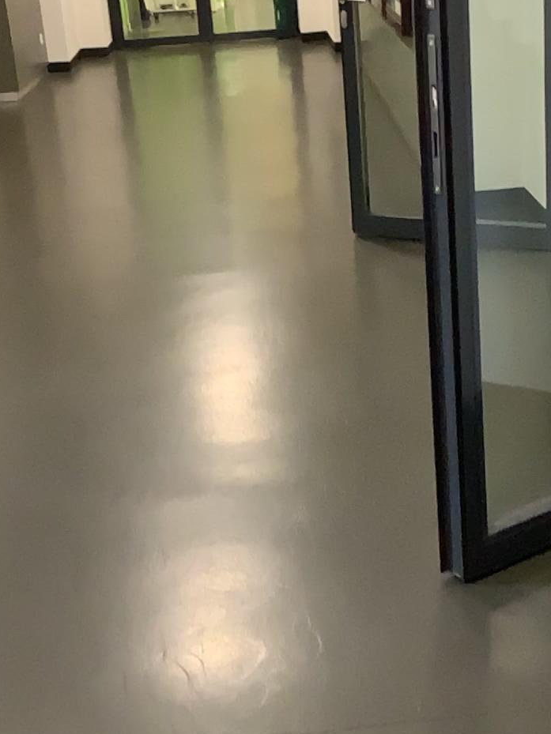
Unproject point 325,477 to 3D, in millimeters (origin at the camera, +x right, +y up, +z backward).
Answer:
(134, -293, -3396)

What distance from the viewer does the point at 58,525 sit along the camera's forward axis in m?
3.26

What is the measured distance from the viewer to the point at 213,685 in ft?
8.43

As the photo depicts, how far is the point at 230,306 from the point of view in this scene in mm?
4796

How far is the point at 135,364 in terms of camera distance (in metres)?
4.29

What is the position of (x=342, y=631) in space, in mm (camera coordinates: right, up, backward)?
(144, -553, -2699)

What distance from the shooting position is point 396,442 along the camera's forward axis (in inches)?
142

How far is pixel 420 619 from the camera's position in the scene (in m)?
2.72

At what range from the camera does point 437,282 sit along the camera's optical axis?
2.56 meters

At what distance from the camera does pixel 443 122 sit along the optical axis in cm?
244

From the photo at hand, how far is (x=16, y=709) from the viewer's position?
2.56 m
